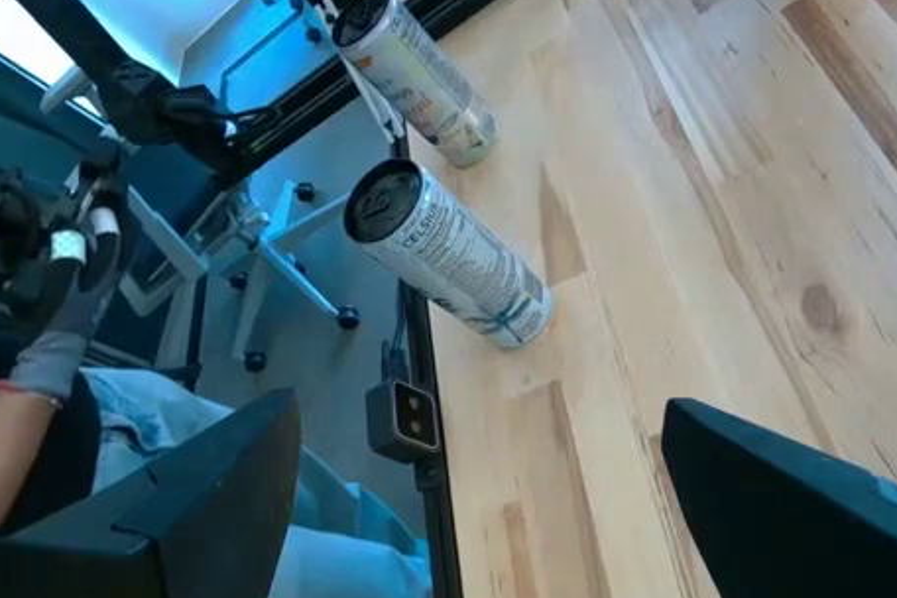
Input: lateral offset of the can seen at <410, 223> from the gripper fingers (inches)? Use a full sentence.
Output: To be in line with the can seen at <410, 223>, the fingertips should slide 1.0 inches to the left.
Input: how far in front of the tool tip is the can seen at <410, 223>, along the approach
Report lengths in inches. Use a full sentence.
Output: The approach depth from the fingertips to the can seen at <410, 223> is about 9.5 inches.
